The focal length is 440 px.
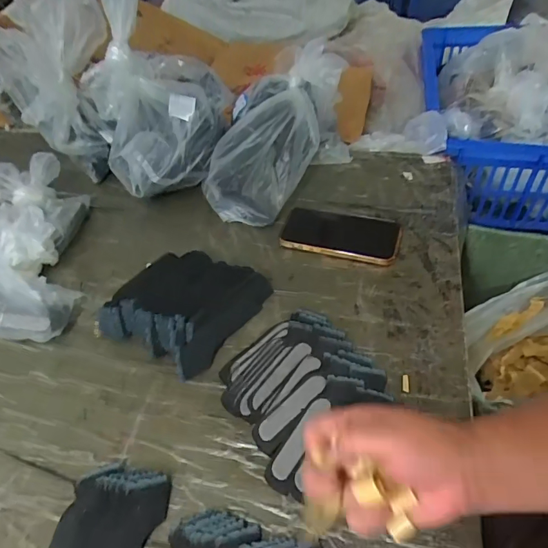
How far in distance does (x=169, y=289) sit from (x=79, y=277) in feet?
0.47

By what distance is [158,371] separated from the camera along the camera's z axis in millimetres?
458

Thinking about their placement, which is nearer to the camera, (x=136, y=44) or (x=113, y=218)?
(x=113, y=218)

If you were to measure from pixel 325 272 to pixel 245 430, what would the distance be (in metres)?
0.21

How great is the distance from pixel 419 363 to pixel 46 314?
39.8 cm

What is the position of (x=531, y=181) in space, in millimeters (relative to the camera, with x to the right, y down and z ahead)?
(397, -142, 673)

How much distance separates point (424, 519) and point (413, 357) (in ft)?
0.57

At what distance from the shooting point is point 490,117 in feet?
2.33

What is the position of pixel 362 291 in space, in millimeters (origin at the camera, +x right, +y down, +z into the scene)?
(101, 20, 499)

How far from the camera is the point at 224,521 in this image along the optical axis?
0.34m

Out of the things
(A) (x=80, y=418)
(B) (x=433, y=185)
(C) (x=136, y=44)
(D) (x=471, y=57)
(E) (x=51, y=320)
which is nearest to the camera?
(A) (x=80, y=418)

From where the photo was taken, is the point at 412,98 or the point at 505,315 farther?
the point at 412,98

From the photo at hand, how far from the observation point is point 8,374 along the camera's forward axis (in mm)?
469

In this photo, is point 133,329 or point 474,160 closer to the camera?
point 133,329

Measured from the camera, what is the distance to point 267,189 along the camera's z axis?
1.894 feet

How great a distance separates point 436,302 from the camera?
48.1 centimetres

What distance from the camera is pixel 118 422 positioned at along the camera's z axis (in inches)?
16.60

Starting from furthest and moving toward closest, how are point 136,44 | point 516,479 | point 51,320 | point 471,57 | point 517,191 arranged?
point 136,44, point 471,57, point 517,191, point 51,320, point 516,479

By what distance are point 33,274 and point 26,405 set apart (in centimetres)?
17.2

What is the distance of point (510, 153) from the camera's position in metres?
0.65

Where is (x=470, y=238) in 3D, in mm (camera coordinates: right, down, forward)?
(322, -57, 715)

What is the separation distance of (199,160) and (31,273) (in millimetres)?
263

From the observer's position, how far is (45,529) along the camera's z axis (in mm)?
363
